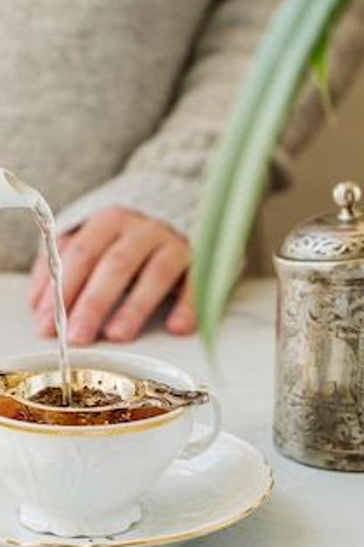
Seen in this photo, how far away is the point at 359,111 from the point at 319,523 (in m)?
1.35

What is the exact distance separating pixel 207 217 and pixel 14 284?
89 cm

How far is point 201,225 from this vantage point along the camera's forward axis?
48 centimetres

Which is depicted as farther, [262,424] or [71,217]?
[71,217]

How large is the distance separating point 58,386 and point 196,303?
0.38 metres

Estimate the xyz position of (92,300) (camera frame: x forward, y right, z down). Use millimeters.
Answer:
(1241, -74, 22)

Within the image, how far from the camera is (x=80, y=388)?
84 centimetres

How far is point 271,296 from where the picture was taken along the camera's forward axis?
1309mm

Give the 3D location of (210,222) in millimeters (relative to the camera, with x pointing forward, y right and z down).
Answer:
(474, 9, -16)

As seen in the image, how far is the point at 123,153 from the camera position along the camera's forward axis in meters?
1.59

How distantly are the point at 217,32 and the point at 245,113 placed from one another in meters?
1.15

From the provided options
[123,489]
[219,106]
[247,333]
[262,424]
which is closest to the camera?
[123,489]

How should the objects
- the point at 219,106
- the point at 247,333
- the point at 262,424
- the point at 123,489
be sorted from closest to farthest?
1. the point at 123,489
2. the point at 262,424
3. the point at 247,333
4. the point at 219,106

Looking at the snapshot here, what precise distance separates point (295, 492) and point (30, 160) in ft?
2.50

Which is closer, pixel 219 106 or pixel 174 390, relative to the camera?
pixel 174 390

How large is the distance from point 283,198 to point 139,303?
3.16 feet

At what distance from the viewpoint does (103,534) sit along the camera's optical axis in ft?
2.57

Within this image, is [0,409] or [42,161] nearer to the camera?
[0,409]

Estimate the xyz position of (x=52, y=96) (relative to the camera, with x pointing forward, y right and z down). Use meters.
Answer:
(1.55, -0.13, -0.19)

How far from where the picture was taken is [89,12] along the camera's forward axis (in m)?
1.54

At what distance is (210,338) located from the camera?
1.49 ft

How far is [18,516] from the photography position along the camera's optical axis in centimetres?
81

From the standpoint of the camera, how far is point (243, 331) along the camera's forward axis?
1.20m
